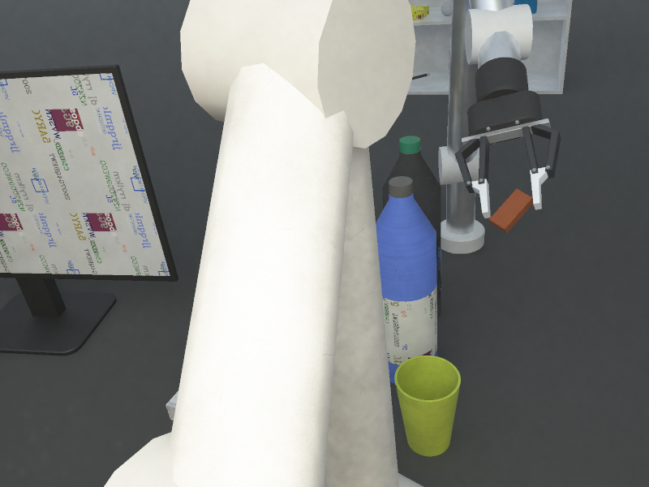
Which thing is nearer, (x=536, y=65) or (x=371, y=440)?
(x=371, y=440)

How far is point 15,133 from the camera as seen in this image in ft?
2.938

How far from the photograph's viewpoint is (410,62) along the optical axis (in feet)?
1.145

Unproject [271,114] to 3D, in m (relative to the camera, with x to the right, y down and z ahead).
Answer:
(-0.026, -0.063, 0.293)

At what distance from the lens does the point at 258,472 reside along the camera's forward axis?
238 mm

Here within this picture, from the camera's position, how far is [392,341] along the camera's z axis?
846 millimetres

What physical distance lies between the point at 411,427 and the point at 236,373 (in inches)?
21.68

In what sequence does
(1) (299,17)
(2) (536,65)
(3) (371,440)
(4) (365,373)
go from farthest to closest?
(2) (536,65) > (3) (371,440) > (4) (365,373) > (1) (299,17)

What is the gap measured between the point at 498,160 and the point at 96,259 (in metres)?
0.984

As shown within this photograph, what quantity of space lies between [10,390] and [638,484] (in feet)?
2.981

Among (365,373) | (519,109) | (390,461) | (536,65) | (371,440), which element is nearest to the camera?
(365,373)

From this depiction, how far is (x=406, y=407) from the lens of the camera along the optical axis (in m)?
0.732

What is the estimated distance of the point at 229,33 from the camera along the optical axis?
31.4 centimetres

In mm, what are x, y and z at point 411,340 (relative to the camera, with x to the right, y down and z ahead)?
(121, 135, 836)

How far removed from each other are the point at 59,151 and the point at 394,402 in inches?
24.27

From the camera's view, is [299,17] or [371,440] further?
[371,440]

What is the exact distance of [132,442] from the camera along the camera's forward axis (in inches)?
33.24

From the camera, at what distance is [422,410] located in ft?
2.355

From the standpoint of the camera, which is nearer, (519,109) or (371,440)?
(371,440)

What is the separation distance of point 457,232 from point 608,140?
652 millimetres

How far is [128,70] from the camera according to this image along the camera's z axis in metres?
2.690

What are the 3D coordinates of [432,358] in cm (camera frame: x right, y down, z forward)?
(13.9, 14.7, 77.0)

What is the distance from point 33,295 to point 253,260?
0.960 metres
